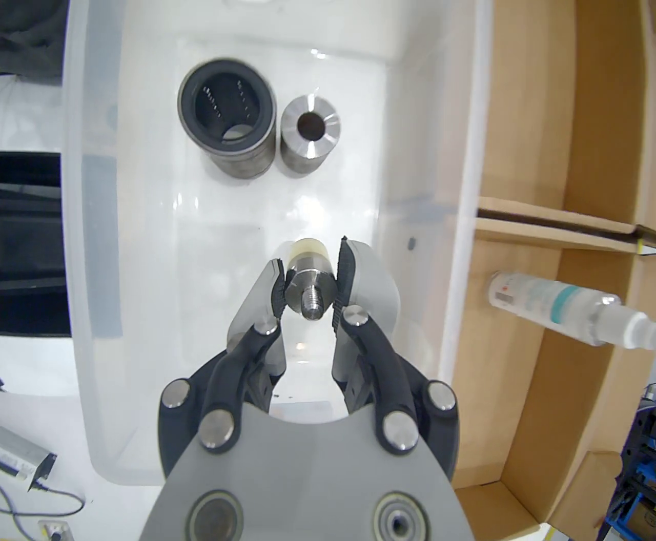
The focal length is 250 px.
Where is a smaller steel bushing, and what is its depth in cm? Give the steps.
Pixel: (309, 135)
Opposite edges: (281, 134), (340, 134)
Apparent span = 340 - 281 = 59 px
Real span ≈ 3.7 cm
Depth = focal length × real span / apparent span = 250 × 3.7 / 59 = 15.7 cm
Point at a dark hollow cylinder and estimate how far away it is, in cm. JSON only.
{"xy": [226, 128], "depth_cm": 18.7}
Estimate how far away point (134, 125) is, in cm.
18.0
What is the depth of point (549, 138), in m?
0.235
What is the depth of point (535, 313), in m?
0.197
